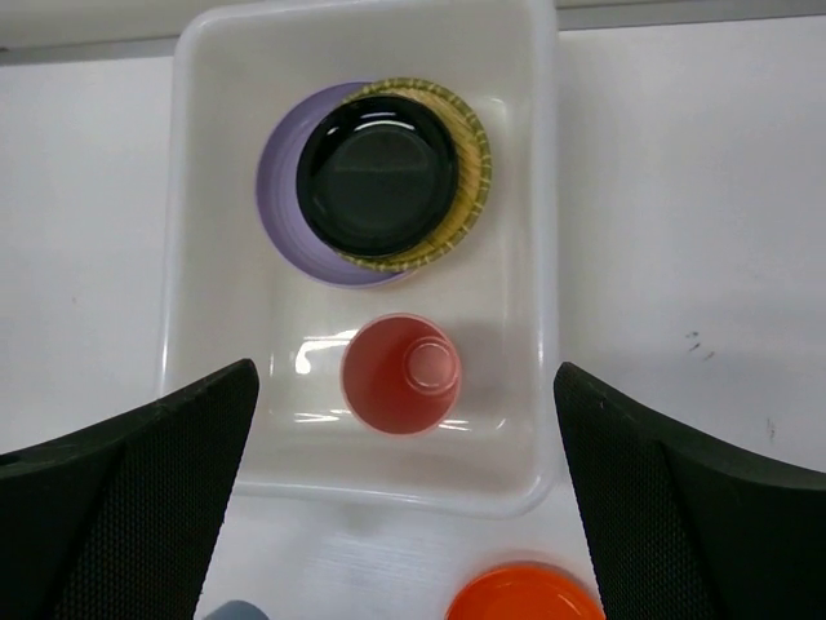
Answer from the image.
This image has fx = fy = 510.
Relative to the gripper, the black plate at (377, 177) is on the left.
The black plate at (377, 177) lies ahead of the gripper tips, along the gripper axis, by 296 millimetres.
